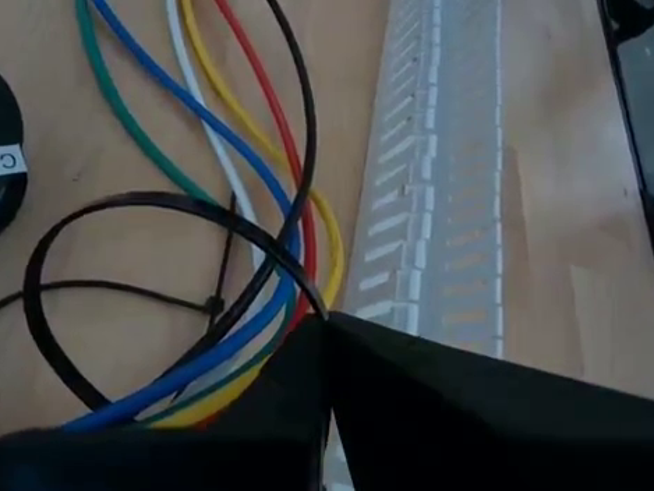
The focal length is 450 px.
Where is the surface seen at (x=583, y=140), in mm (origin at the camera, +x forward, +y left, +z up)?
(397, -214, 88)

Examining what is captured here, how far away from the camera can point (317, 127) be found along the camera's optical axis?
0.799 feet

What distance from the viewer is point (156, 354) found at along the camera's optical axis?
0.536ft

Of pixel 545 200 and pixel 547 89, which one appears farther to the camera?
pixel 547 89

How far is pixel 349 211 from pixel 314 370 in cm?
17.4

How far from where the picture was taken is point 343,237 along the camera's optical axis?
0.23 meters

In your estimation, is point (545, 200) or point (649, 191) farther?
point (649, 191)

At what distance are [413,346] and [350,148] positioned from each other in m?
0.19

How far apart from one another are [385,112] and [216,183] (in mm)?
112

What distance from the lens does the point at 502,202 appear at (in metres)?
0.31

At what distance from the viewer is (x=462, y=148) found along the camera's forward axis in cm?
26.2

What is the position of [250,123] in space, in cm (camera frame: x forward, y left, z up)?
(21.4, 3.7, 5.8)

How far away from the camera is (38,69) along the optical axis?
6.79 inches

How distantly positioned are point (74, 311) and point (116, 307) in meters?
0.01

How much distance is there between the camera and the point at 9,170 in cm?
12.6

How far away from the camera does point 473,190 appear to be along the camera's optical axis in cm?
24.2

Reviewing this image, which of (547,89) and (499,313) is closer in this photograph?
(499,313)

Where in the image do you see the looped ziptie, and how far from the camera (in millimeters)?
(141,289), 167 millimeters
